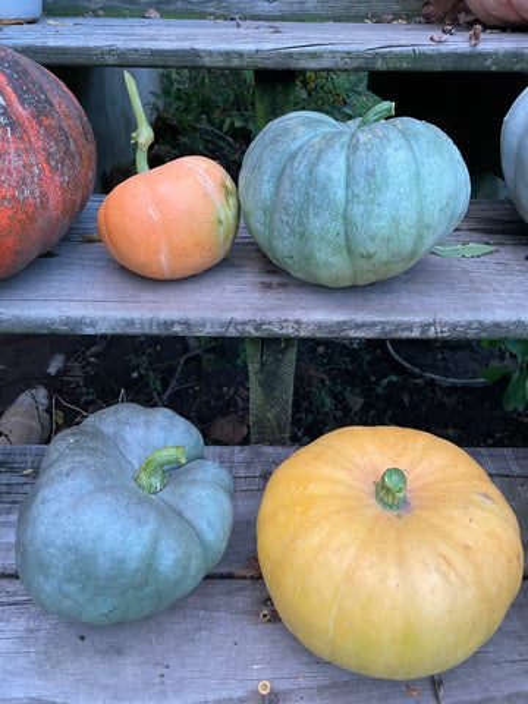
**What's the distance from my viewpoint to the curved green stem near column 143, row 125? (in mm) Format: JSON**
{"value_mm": 1134}

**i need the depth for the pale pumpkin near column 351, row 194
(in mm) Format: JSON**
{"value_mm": 1039}

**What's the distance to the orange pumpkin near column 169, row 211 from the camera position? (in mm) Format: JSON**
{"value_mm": 1073}

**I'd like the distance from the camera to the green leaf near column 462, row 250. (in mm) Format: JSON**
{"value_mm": 1222}

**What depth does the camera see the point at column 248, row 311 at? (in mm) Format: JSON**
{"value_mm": 1096}

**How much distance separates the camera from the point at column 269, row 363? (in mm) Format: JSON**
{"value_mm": 1277}

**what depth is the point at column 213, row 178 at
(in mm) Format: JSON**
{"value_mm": 1119}

